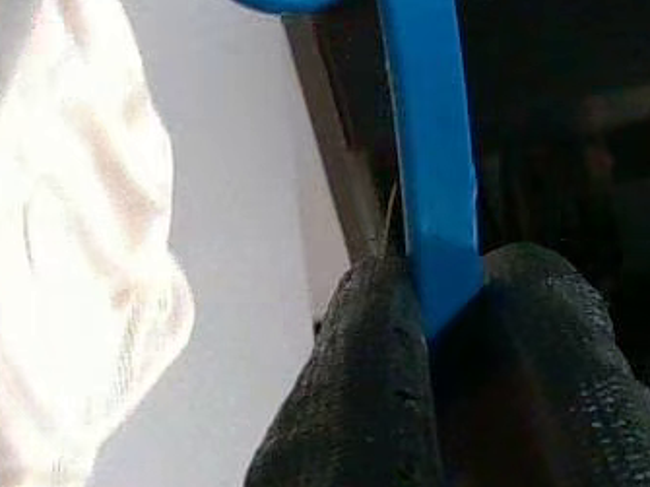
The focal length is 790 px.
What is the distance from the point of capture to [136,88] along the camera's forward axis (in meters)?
0.355

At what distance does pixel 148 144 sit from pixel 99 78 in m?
0.090

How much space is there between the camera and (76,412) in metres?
0.331

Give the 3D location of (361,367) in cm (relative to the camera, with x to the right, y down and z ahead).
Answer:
(0.3, 1.1, 6.9)

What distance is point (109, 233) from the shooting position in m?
0.357

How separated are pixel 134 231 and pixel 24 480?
13.8 centimetres

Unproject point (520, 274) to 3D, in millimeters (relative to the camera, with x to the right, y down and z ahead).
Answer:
(21, 3, 82)

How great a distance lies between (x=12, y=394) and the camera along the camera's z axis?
25.5cm

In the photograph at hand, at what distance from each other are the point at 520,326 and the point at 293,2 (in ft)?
0.124

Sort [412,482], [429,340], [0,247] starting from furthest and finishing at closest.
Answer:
[0,247], [429,340], [412,482]

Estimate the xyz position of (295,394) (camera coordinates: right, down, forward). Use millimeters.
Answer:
(-3, 14, 72)

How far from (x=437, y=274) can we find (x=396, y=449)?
2.6 cm

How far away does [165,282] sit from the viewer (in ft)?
1.396

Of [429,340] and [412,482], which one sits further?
[429,340]

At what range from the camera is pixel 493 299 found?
0.080 m

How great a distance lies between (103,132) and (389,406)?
283 mm

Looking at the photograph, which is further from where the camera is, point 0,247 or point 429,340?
point 0,247

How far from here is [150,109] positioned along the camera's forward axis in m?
0.386

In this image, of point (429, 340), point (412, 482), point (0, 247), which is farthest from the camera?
point (0, 247)

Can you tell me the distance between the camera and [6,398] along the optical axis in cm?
25.2

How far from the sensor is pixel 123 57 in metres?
0.312
